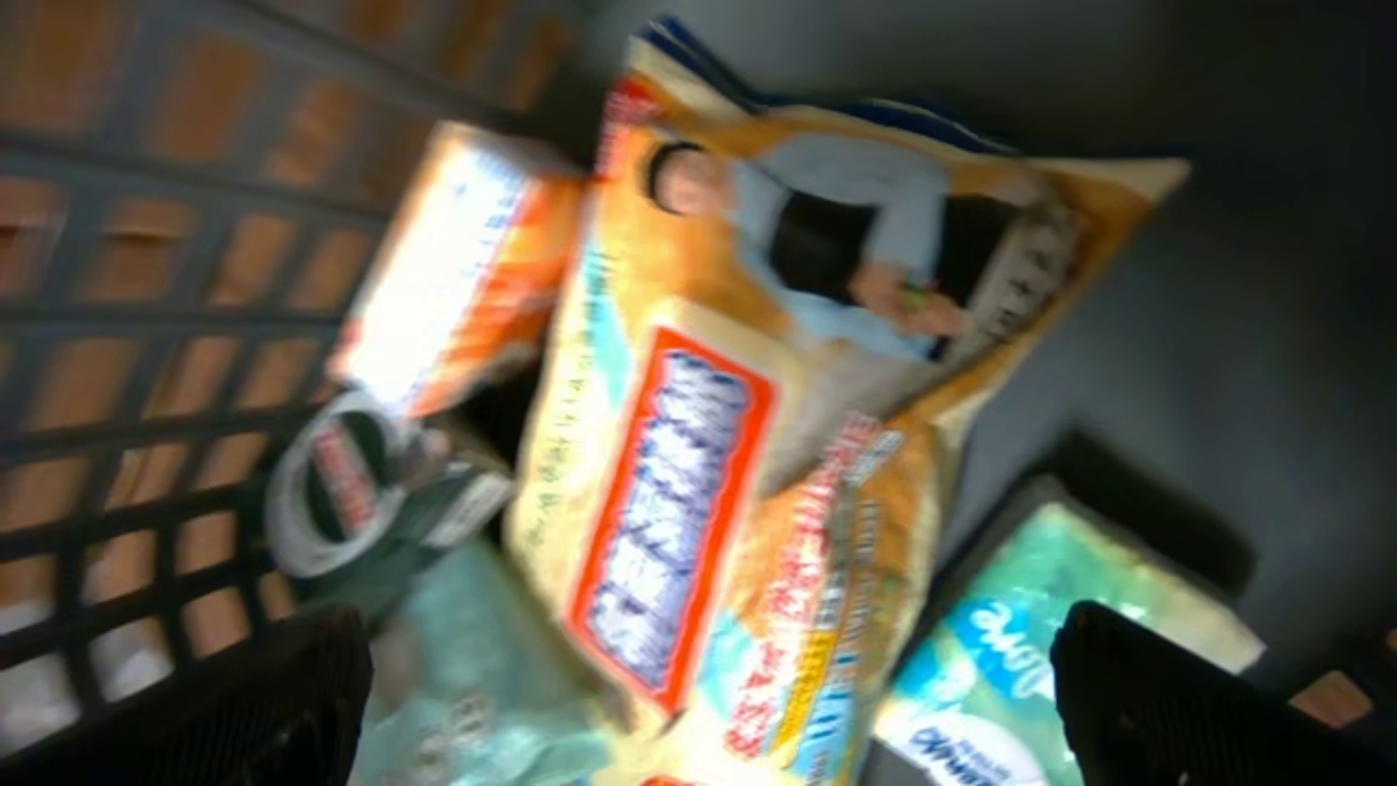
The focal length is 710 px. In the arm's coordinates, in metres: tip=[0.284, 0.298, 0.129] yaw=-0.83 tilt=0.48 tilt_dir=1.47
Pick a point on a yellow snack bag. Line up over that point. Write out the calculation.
Yellow snack bag: at (837, 260)
Where the gripper would land: (788, 528)
Gap right in the picture ≈ 0.009 m
Gap up in the picture ≈ 0.056 m
Picture right, in the arm's axes = (cos(yaw), sin(yaw)) = (cos(-0.83), sin(-0.83)) = (0.675, -0.738)
Picture up, in the arm's axes = (-sin(yaw), cos(yaw)) = (0.738, 0.675)
Move = gap right · picture right + gap up · picture up = 0.009 · (0.675, -0.738) + 0.056 · (0.738, 0.675) = (0.047, 0.031) m
New position = tip + move = (0.284, 0.298) + (0.047, 0.031) = (0.331, 0.329) m
Distance to move = √(0.047² + 0.031²) = 0.056 m
Already lined up (within 0.02 m)? 0.056 ≥ 0.02, so no
